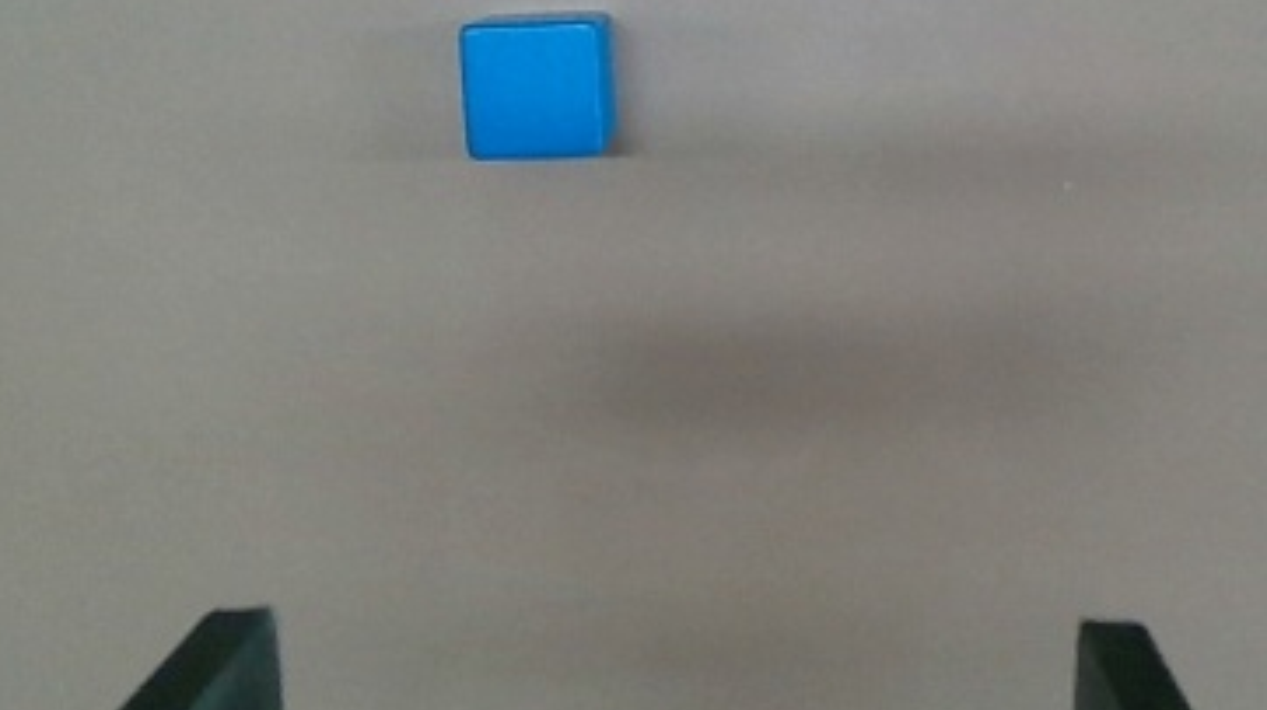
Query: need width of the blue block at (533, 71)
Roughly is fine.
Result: The blue block at (533, 71) measures 6 cm across.
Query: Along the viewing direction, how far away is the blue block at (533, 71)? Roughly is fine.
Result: The z-distance from the camera to the blue block at (533, 71) is 49 cm.
